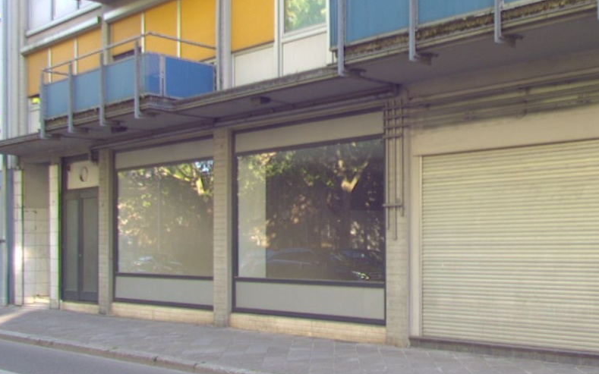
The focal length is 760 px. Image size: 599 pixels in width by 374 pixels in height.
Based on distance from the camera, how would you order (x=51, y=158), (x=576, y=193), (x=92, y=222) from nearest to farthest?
(x=576, y=193) < (x=92, y=222) < (x=51, y=158)

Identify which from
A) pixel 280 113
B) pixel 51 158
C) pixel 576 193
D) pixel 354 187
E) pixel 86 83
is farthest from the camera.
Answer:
pixel 354 187

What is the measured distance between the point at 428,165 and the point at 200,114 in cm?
442

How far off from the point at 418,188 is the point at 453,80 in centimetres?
150

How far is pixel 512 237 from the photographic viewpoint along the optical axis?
921cm

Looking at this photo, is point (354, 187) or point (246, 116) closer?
point (246, 116)

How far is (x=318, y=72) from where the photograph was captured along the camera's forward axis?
10.5 m

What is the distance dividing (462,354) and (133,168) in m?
8.66

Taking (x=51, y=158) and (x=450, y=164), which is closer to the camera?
(x=450, y=164)

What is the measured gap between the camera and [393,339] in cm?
1041

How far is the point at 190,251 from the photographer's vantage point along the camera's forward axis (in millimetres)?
17481

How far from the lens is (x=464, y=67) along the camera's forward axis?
9.43 m

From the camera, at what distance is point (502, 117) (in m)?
9.36

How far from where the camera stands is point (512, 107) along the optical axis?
364 inches

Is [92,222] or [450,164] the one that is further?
[92,222]

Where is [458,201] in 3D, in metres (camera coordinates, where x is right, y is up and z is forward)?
(2.10, -0.18, 9.81)

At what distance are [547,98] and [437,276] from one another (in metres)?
2.71

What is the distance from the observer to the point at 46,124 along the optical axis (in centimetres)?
1531

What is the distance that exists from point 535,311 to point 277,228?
10.9m

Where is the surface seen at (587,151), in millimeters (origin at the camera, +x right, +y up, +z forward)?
(3339, 406, 8543)

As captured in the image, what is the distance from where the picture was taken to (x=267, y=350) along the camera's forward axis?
34.8 feet

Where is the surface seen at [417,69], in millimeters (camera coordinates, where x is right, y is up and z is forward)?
(1506, 1435, 9505)

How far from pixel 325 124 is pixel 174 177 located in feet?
20.9
